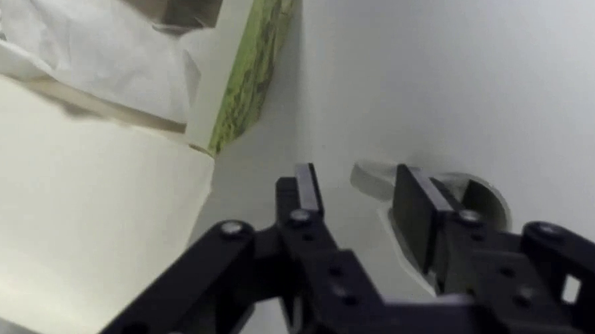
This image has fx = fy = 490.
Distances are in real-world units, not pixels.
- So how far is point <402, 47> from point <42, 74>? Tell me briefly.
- roughly 0.277 metres
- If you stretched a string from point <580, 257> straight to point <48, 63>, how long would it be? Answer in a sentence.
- They're about 0.356 metres apart.
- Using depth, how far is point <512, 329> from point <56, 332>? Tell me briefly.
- Approximately 0.294 metres.
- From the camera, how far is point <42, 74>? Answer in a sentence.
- I'd estimate 0.342 metres.
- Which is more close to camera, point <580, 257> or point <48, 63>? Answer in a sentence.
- Point <580, 257> is the nearer one.
